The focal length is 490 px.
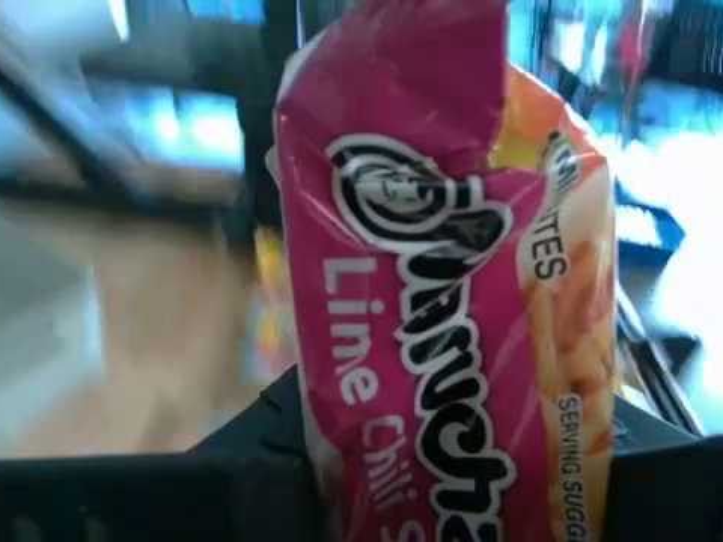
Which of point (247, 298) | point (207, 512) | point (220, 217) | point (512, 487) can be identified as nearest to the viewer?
point (207, 512)

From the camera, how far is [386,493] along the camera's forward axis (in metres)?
0.063

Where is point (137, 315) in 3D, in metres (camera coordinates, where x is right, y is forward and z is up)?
(-0.200, 0.442, -0.040)

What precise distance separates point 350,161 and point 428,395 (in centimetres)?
3.1

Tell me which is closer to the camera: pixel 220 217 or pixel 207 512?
pixel 207 512

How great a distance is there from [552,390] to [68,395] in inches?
15.53

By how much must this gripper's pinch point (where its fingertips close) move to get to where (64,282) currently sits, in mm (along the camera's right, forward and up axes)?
(-230, 251, 11)

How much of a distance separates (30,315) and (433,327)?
35.6 centimetres

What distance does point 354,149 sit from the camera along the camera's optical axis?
6.2cm

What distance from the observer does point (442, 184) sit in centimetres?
6.2

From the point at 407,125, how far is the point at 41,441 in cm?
37.6

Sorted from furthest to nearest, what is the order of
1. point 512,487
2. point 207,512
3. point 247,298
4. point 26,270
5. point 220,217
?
point 220,217
point 247,298
point 26,270
point 512,487
point 207,512

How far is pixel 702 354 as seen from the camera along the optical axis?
0.470 meters

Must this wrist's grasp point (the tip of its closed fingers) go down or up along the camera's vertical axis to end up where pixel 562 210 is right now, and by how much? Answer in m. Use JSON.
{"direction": "up", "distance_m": 0.027}

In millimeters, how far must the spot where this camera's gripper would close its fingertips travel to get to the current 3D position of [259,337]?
298

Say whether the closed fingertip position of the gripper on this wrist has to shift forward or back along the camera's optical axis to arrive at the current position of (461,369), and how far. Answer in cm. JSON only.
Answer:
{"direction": "back", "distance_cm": 4.7}

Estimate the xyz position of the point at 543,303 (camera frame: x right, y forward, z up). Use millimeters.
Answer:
(23, 62, -4)

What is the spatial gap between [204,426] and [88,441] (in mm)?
76

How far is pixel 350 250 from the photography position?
6.2cm

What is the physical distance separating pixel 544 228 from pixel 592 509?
35mm

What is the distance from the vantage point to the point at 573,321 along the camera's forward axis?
0.204 ft

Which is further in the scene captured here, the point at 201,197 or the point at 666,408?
the point at 201,197

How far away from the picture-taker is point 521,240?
0.062 meters

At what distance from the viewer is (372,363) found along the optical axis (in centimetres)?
6.2

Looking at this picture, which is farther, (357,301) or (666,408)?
(666,408)

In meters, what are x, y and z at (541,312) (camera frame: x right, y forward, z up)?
(0.023, 0.062, -0.005)

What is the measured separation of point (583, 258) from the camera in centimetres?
6.2
